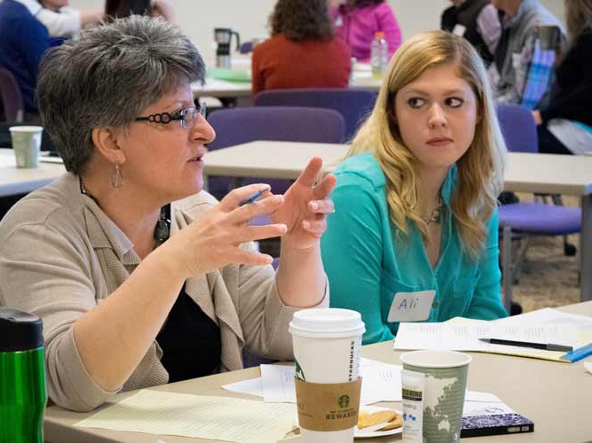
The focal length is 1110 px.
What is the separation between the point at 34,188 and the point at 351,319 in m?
2.31

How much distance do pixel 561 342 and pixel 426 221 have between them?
69 centimetres

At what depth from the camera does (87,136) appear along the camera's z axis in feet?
6.49

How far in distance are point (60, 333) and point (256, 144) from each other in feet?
9.78

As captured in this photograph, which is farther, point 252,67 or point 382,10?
point 382,10

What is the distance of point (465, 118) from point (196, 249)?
122 centimetres

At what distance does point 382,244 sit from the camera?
8.49 ft

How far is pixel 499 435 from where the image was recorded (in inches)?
62.9

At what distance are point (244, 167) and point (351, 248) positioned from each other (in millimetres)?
1583

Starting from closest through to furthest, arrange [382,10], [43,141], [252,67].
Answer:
[43,141]
[252,67]
[382,10]

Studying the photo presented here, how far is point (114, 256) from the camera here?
1.97m

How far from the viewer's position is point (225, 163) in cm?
410

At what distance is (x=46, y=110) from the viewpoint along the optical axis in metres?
2.01

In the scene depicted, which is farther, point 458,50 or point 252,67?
point 252,67

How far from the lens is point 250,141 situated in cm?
493

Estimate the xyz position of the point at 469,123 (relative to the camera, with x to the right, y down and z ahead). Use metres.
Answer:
(0.42, -0.24, 2.72)

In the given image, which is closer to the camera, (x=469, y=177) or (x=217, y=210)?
(x=217, y=210)

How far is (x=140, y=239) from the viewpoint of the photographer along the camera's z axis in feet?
6.74

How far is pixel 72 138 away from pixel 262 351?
52 centimetres

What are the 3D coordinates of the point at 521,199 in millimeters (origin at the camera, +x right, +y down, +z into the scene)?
(1532, -148, 7615)

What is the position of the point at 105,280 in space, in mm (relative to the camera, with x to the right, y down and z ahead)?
(-339, 105, 1971)

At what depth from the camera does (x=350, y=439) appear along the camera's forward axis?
1447 millimetres

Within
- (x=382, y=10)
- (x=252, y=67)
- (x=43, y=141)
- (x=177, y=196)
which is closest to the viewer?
(x=177, y=196)
